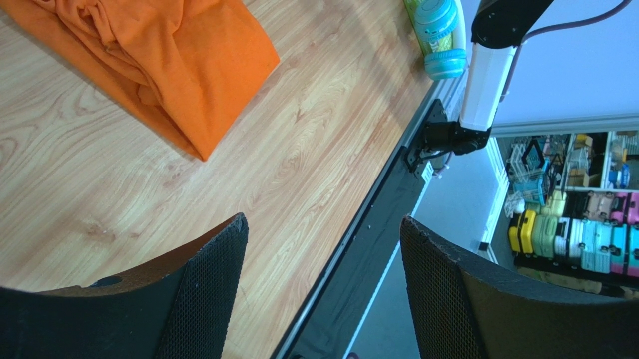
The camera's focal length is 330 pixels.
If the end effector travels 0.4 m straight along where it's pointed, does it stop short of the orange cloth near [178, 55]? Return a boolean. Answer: false
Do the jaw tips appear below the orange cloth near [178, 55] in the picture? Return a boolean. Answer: True.
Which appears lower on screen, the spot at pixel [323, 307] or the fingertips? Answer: In the image, the spot at pixel [323, 307] appears lower than the fingertips.
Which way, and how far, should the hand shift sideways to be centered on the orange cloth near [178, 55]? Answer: Should be 0.150 m to the left.
